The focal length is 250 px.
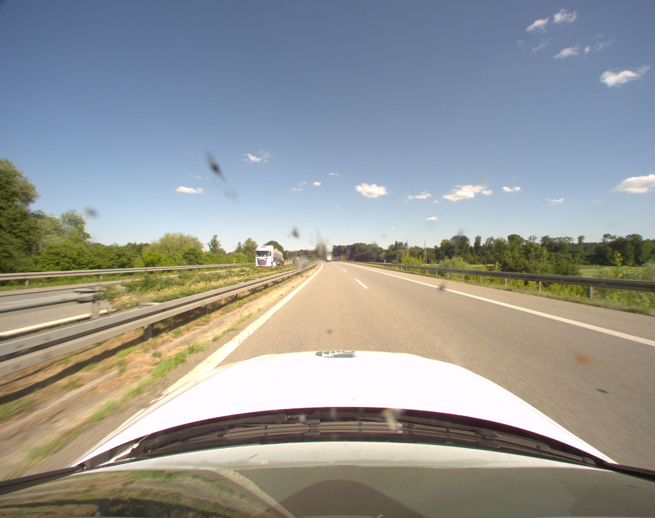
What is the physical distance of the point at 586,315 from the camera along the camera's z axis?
6.09 m

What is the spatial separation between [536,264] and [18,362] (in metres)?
47.9

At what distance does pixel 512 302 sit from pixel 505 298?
36.8 inches

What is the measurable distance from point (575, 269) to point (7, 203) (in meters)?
64.7

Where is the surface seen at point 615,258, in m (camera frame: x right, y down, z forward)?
(12.98, 0.04, 11.20)

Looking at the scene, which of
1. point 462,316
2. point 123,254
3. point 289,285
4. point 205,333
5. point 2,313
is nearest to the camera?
point 2,313

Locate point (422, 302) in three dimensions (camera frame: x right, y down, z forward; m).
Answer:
(3.08, 1.50, 8.33)

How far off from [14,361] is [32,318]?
4729mm

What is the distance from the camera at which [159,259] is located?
27995 millimetres

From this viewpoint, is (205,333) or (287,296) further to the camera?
(287,296)

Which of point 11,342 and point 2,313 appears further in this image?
point 2,313

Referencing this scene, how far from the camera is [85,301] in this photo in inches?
182

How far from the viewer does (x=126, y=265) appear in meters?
22.6

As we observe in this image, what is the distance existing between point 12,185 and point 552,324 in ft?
119

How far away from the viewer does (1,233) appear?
525 inches

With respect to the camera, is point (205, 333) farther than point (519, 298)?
No

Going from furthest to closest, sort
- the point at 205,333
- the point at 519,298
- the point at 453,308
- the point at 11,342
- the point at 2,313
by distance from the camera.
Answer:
the point at 519,298, the point at 453,308, the point at 205,333, the point at 2,313, the point at 11,342

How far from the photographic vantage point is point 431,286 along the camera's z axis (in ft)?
42.2

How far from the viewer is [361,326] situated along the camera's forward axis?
548 cm

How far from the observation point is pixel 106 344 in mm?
4018

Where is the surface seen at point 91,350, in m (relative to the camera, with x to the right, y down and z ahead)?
(-3.67, 1.40, 3.73)

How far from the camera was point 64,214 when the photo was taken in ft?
99.0

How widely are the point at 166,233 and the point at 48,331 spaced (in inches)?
2268
